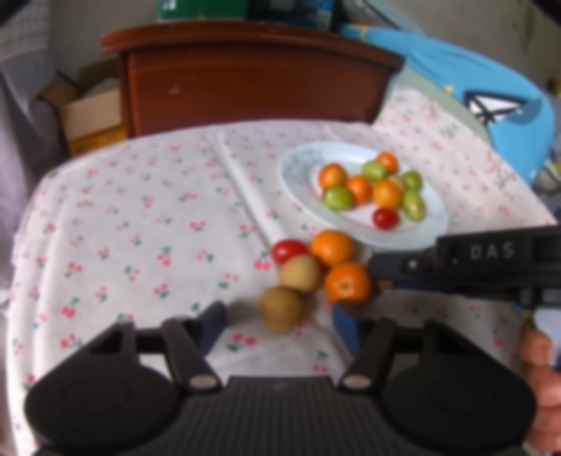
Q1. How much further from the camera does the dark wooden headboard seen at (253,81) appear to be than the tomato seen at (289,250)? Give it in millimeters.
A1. About 134 millimetres.

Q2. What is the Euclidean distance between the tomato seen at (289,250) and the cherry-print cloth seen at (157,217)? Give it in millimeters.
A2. About 124 millimetres.

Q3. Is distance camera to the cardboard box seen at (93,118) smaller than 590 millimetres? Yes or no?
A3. Yes.

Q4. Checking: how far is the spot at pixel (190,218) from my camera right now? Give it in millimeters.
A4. About 226 millimetres.

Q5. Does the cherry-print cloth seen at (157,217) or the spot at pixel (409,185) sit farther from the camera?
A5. The spot at pixel (409,185).

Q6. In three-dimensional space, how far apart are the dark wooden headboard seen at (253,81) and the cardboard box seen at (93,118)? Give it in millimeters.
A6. About 300 millimetres.

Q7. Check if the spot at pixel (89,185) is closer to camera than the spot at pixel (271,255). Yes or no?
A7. No.

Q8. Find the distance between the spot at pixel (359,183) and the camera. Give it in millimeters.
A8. About 251 millimetres.

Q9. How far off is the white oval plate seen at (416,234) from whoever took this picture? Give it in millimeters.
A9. About 237 millimetres.

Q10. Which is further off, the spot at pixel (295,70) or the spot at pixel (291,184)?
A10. The spot at pixel (295,70).

